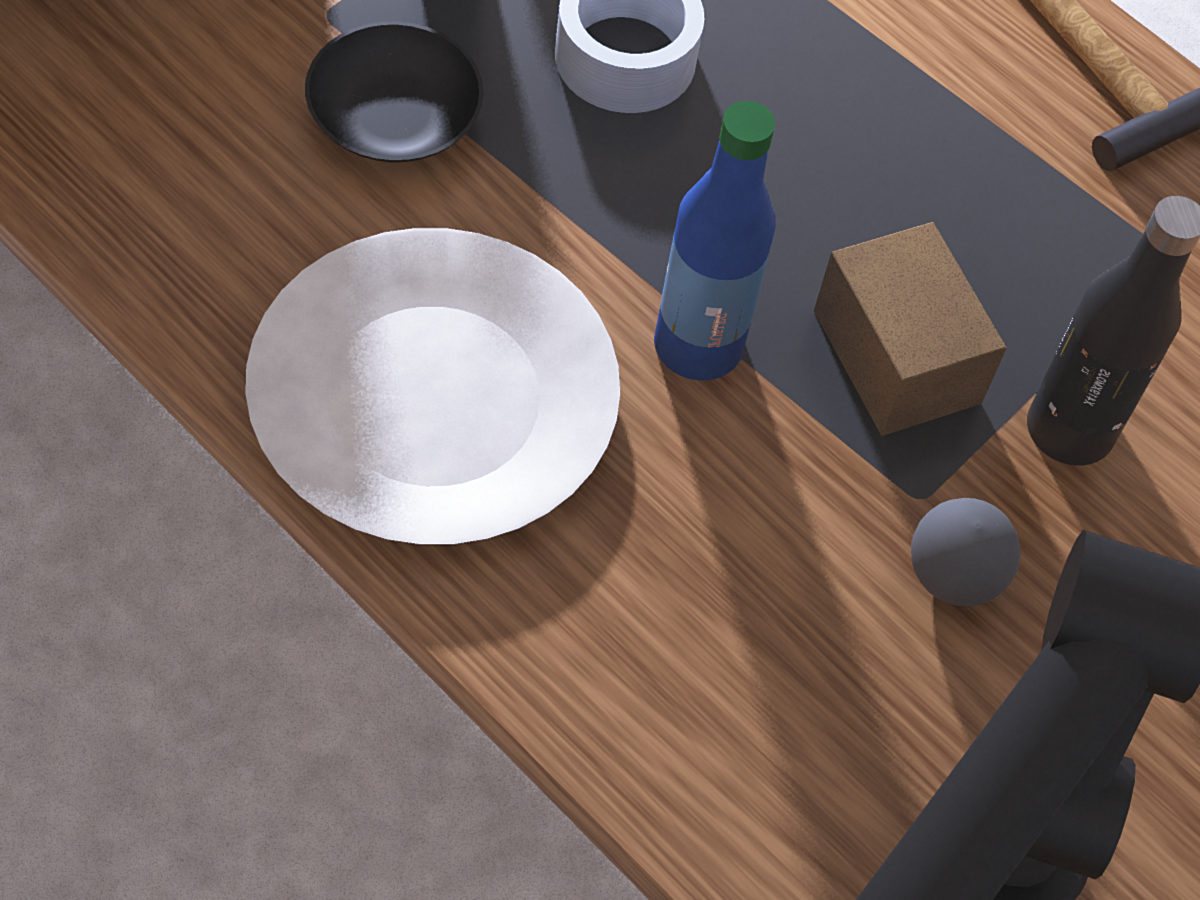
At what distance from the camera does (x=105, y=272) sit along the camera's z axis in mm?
1455

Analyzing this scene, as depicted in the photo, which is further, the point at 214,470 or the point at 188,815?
the point at 214,470

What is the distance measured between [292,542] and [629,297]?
0.986 meters

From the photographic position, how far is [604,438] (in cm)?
139.7

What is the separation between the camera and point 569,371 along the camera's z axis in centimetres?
143.3

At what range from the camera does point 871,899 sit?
107.4 centimetres

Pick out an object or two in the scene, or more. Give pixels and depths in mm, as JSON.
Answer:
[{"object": "bottle", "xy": [1115, 341], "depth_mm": 1325}, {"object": "ball", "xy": [965, 552], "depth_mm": 1332}]

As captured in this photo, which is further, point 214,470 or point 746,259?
point 214,470

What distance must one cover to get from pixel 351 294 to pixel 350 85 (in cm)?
18.0

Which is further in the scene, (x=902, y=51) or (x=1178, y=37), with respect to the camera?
(x=1178, y=37)

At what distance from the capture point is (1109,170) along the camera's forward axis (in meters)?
1.566

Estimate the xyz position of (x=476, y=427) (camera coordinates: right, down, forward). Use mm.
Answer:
(-79, -14, 1414)

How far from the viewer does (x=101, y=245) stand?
146.5 centimetres

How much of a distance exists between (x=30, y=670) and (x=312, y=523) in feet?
3.311

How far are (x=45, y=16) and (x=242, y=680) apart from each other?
91.4 centimetres

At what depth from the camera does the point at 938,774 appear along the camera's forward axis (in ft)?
4.344

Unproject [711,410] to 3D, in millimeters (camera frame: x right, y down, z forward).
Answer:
(73, -26, 1441)

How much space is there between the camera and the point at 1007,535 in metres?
1.342
